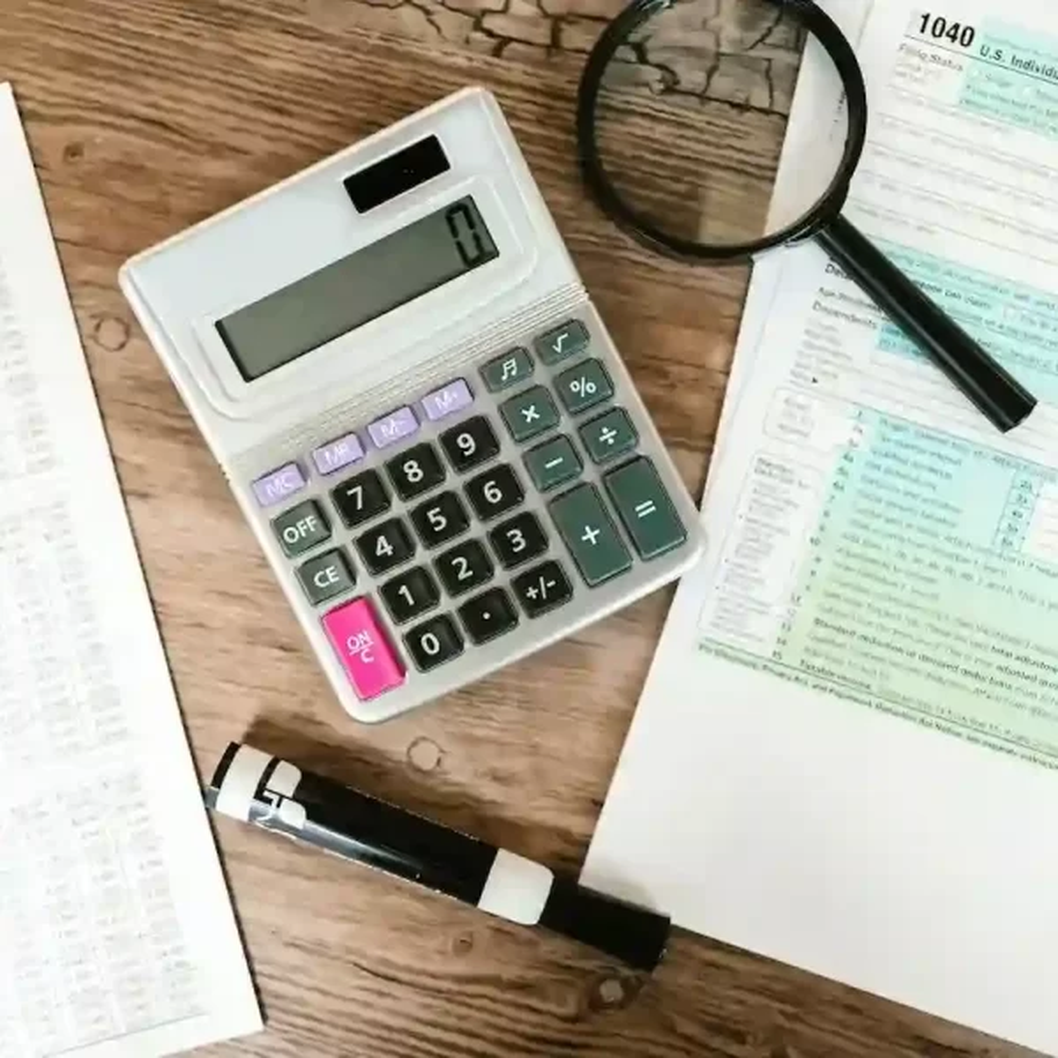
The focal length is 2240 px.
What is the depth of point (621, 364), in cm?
59.3
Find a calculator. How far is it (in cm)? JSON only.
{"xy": [417, 406], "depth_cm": 59.0}
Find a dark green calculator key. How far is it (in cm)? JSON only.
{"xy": [646, 508], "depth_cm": 58.7}
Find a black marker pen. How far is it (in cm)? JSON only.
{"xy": [429, 856], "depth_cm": 59.9}
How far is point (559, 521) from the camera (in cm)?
58.8
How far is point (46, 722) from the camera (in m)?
0.61
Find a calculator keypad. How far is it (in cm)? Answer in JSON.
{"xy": [469, 510], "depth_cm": 58.9}
